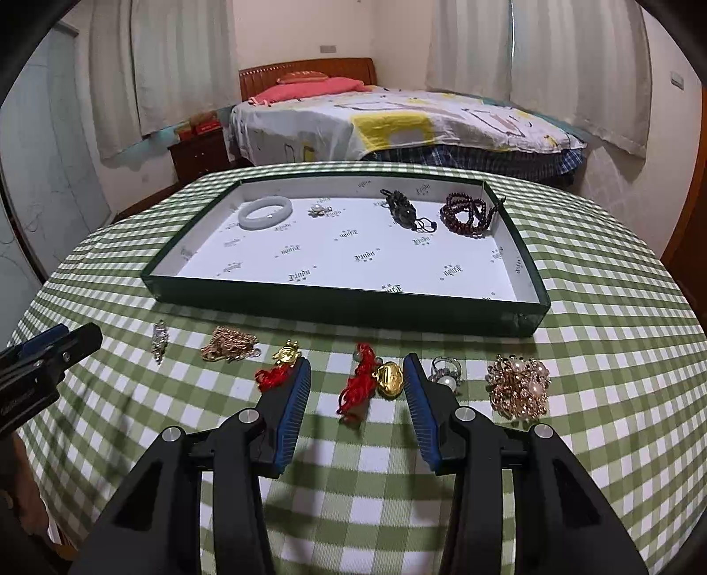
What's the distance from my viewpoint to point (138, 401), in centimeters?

Close to 14.2 cm.

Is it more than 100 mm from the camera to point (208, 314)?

Yes.

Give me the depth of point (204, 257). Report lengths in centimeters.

About 26.1 cm.

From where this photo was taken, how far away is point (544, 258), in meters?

Point (544, 258) sits about 0.232 m away.

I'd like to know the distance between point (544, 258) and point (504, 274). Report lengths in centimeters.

Somewhere around 6.9 cm.

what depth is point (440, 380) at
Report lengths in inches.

The camera is 5.6 in from point (440, 380).

